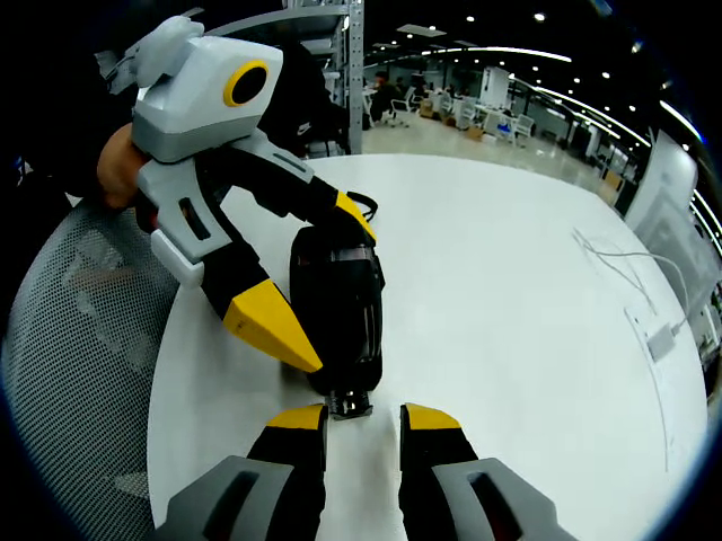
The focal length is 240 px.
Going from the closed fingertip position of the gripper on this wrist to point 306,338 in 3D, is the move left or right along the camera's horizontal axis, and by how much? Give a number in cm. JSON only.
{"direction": "left", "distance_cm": 3.1}

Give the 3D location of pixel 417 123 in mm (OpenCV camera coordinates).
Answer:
(896, -2752, 3269)

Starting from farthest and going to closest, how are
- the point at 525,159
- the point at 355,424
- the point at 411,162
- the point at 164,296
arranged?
the point at 525,159, the point at 411,162, the point at 164,296, the point at 355,424

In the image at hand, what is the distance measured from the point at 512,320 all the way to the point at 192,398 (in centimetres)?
28.1

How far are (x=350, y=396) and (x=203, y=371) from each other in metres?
0.125

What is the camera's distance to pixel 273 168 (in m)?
0.150

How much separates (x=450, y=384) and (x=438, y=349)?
0.029 m

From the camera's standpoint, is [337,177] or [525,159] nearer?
[337,177]

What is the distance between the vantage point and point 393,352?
0.568 feet

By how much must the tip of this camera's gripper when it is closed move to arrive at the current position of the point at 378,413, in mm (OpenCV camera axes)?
(5, 23, 18)

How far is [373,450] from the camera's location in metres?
0.127

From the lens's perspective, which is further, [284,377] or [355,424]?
[284,377]

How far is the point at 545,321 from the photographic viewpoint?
18.4 cm

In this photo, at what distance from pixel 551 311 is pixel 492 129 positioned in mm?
4180

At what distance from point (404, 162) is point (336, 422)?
0.447 m

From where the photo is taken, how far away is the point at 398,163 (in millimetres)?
414

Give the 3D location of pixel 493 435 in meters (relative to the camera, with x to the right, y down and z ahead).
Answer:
(0.090, 0.104, 0.125)

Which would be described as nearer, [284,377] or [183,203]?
[183,203]

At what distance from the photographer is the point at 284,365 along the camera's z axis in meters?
0.166

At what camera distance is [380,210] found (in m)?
0.294

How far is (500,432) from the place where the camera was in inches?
4.96

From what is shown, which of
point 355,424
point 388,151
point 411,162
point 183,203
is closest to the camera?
point 183,203

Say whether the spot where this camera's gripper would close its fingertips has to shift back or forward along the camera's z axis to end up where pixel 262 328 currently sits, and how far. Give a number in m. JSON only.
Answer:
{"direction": "back", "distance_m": 0.032}

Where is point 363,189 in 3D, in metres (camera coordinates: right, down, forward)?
(-0.001, -0.144, 0.335)

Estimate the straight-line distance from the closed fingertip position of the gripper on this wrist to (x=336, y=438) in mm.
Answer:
43

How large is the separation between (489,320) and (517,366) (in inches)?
1.90

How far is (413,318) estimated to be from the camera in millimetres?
189
